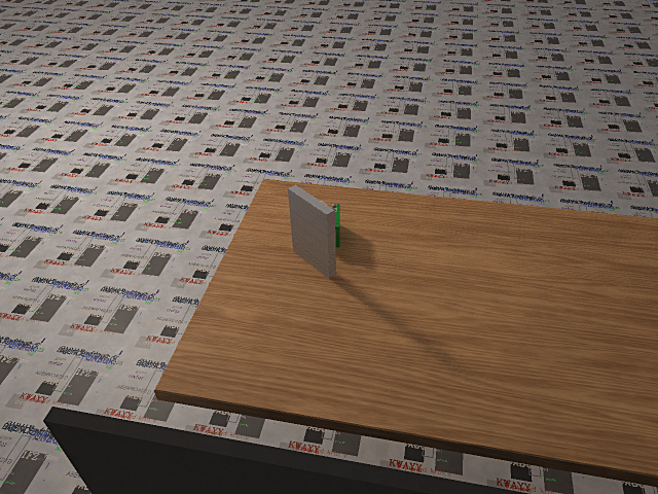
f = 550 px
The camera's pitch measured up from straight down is 49°.
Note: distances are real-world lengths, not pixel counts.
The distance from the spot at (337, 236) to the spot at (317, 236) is 101 millimetres.
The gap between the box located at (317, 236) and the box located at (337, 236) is 49 millimetres.
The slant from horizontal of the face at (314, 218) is 90°.
